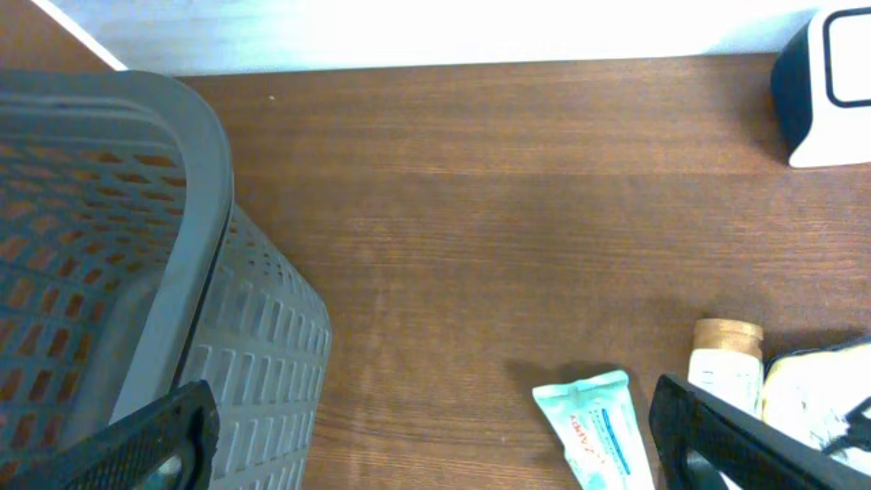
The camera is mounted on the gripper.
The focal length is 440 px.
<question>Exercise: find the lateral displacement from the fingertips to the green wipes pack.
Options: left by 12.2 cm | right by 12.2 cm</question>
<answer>right by 12.2 cm</answer>
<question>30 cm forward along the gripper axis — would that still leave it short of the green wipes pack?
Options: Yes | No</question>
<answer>No</answer>
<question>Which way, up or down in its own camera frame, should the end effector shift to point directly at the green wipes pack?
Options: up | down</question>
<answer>down</answer>
